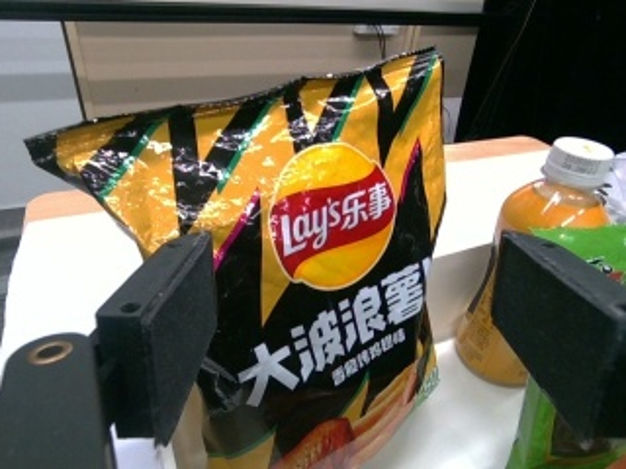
the spot at pixel (298, 28) depth = 1.42m.
the chips bag @ (317, 243) depth = 0.16m.
the spot at pixel (178, 182) depth = 0.14m.
the spot at pixel (556, 282) depth = 0.08m.
